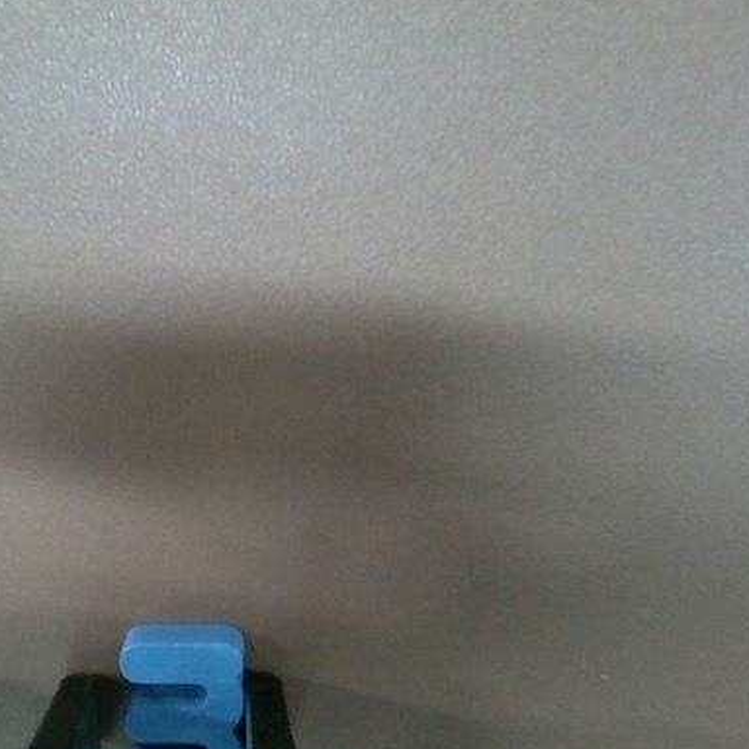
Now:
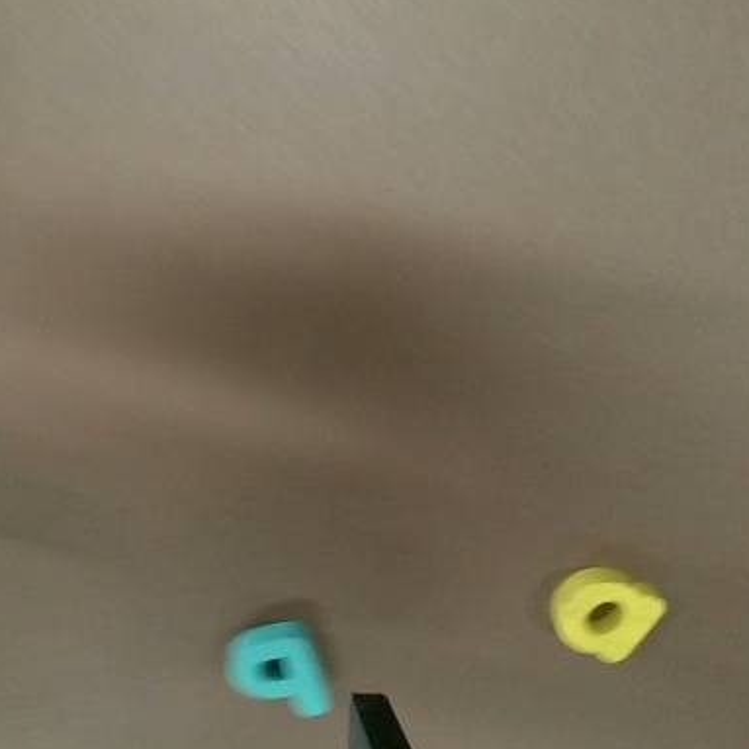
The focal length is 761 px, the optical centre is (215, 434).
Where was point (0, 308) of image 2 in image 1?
out of view
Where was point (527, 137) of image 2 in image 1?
[237, 313]
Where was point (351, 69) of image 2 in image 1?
[2, 239]
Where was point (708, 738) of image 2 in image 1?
out of view
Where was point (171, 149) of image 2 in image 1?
out of view
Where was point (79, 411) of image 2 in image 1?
out of view
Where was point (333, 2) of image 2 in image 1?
out of view
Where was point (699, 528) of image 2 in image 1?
out of view
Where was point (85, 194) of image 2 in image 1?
out of view
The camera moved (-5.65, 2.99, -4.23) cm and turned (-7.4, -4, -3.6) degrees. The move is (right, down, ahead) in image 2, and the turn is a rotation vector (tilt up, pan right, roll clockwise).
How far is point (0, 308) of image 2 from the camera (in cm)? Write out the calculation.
Match in image 1: out of view, so can't triangulate
Depth ≈ 20.3 cm
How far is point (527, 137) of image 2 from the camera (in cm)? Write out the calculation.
Match in image 1: (237, 313)
Lens distortion: small
Corrected for the turn = (237, 313) rotated by (7.4, 4, 3.6) degrees = (303, 212)
Disparity in x = 303 − 527 = -224 px
Pixels from centre = 303 − 215 = 88 px
Depth = (focal length × move right − pixels from centre × move ahead) / disparity = (761 × (-5.65) − 88 × (-4.23)) / (-224) = (-4299.65 − (-372.24)) / (-224) = -3927.41 / (-224) = 17.5 cm
